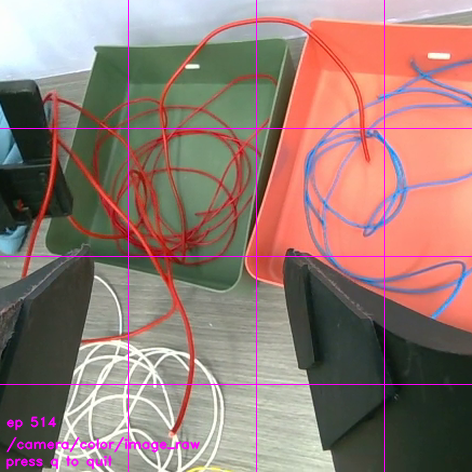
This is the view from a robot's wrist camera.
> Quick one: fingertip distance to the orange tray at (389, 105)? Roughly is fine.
approximately 270 mm
